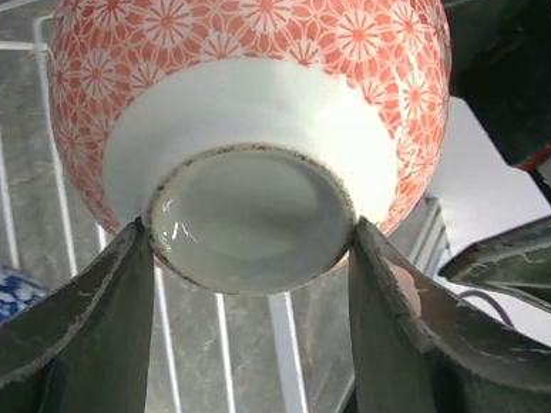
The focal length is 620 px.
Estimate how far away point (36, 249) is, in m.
0.294
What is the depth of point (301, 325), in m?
0.498
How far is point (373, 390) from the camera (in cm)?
10.9
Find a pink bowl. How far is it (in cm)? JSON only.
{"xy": [252, 46], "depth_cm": 12.6}
